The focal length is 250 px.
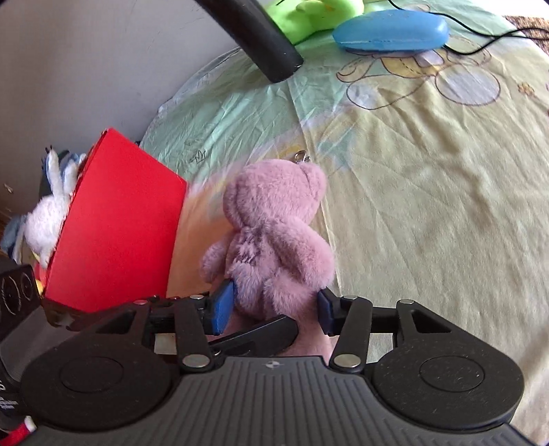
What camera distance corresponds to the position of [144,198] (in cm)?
26.2

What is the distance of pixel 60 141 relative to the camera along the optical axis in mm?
745

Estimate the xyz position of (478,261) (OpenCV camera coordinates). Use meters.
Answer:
(0.119, 0.022, 0.114)

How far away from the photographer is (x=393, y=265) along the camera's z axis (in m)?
0.146

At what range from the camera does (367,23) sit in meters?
0.223

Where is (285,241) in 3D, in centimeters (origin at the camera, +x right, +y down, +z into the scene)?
(0.6, 1.0, 13.6)

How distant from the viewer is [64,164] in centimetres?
65.4

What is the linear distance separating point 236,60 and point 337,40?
0.261 meters

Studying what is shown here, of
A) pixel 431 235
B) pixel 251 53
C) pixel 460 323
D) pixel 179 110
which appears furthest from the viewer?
pixel 179 110

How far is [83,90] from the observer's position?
0.561 meters

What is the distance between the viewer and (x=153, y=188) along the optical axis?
0.277m

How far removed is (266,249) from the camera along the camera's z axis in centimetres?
13.8

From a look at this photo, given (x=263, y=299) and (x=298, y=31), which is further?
(x=298, y=31)

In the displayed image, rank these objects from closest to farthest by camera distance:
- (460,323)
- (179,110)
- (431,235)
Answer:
(460,323) → (431,235) → (179,110)

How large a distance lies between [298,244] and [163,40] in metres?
0.630

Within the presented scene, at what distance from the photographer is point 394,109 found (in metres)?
0.193

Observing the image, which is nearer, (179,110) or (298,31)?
(298,31)

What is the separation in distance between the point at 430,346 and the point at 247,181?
0.425 feet

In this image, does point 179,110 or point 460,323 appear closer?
point 460,323

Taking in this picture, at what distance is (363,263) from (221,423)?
139 millimetres

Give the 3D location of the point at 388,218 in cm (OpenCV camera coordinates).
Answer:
(7.6, -0.3, 16.1)

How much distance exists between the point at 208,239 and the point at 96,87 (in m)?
0.709

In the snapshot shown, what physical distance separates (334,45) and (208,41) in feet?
1.179
